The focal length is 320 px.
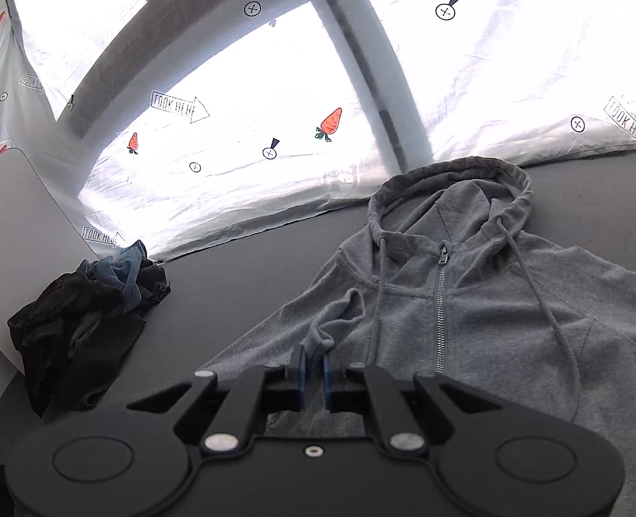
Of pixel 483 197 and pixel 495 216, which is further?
pixel 483 197

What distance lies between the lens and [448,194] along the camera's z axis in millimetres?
396

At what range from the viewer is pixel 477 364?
8.54 inches

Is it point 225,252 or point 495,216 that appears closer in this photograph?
point 495,216

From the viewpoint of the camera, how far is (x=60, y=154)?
2.050 ft

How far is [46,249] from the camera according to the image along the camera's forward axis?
57.6cm

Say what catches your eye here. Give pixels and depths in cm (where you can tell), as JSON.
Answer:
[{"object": "grey zip hoodie", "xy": [480, 300], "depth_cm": 25.7}, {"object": "dark table", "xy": [246, 275], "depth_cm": 52.3}, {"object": "grey laptop lid", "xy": [16, 241]}, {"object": "white printed sheet", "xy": [246, 118], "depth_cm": 53.4}]

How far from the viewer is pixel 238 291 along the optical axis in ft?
1.620

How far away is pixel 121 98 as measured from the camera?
541mm

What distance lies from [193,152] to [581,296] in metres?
0.694

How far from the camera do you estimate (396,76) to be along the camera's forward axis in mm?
409

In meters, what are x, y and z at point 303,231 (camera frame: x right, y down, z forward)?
(-0.026, -0.049, 0.564)

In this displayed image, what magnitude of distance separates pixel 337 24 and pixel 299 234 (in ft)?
1.181

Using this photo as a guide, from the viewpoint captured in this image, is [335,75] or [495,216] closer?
[495,216]

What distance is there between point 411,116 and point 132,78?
0.560 meters

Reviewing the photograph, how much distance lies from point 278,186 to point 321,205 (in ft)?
0.345

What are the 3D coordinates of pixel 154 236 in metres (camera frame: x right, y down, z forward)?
(-0.452, -0.065, 0.798)

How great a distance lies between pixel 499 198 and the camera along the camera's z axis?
1.211 ft
